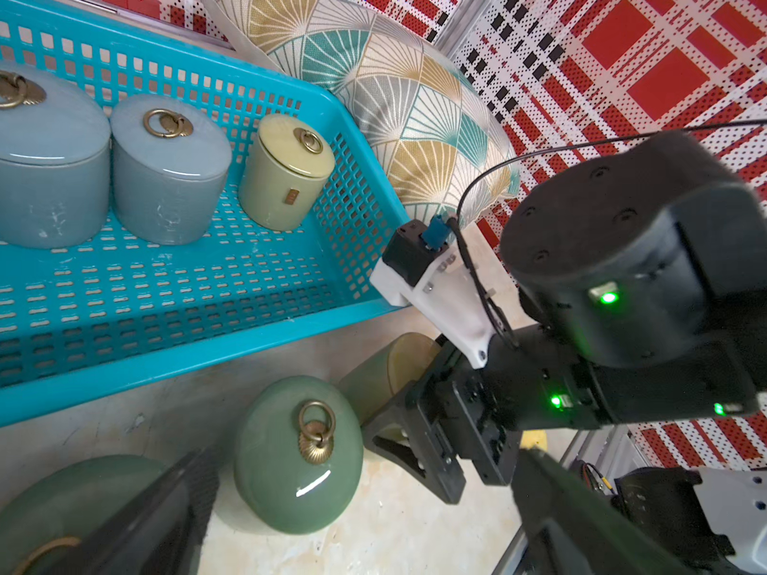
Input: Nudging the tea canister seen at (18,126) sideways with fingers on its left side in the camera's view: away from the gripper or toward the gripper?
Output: toward the gripper
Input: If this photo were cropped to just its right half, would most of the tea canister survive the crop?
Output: no
